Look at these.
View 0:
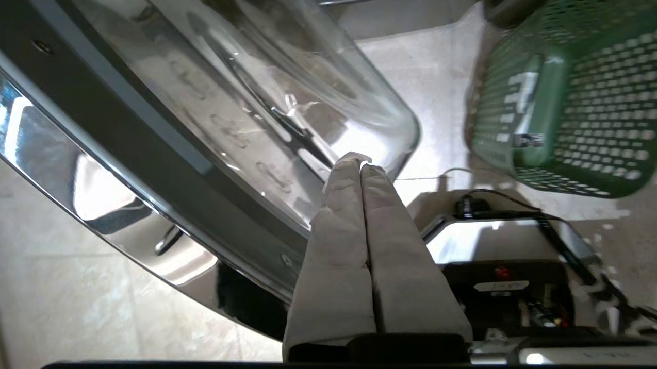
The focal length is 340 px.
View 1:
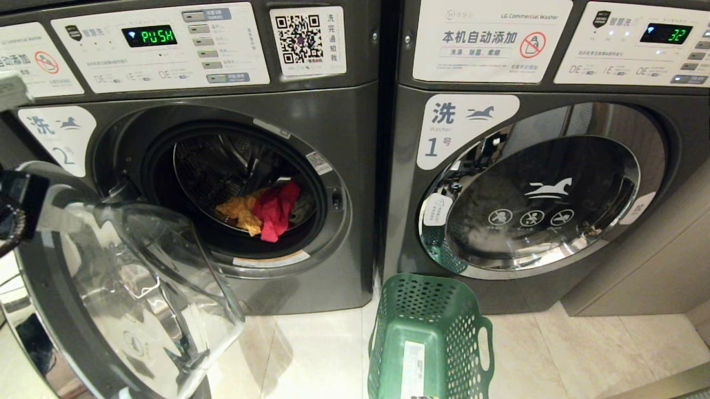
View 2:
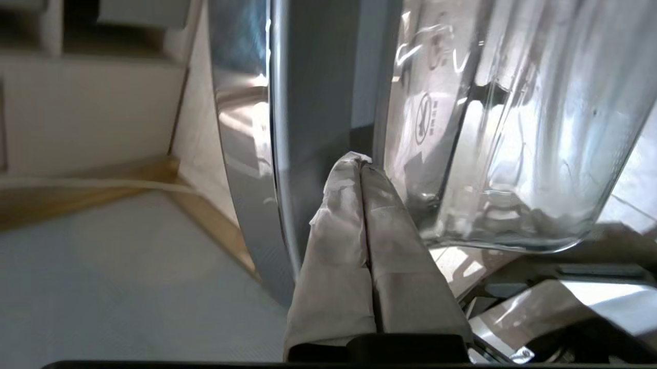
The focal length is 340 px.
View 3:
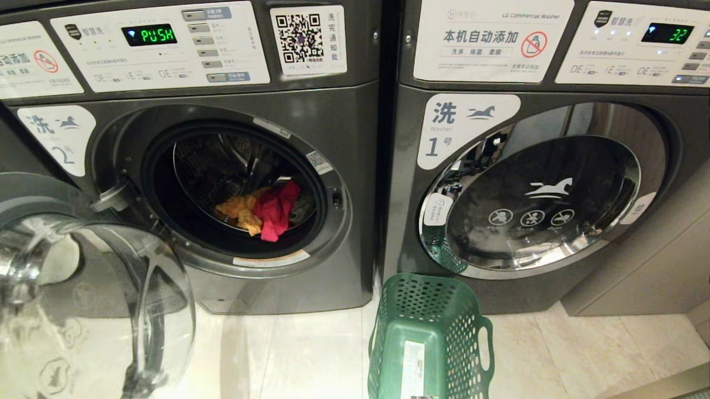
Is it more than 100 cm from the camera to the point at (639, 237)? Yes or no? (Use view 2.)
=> no
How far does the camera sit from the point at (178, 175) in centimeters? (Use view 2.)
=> about 156.6 cm
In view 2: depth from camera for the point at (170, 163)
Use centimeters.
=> about 156.7 cm
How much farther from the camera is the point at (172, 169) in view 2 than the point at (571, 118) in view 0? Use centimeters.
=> 75.5 cm
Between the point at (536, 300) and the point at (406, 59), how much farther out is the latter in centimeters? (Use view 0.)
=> about 21.4 cm
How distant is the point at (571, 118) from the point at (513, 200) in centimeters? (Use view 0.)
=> about 24.3 cm
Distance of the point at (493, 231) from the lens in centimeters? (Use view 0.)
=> about 71.0 cm
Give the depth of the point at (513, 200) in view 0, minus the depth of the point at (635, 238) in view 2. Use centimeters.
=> 22.5 cm
